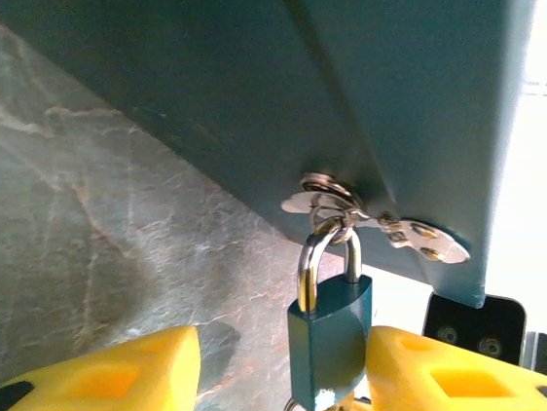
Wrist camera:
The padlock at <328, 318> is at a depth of 81 mm.
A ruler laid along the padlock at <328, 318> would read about 44 mm.
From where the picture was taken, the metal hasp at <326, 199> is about 80 mm away.
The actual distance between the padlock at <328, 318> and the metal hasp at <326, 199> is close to 26 mm.
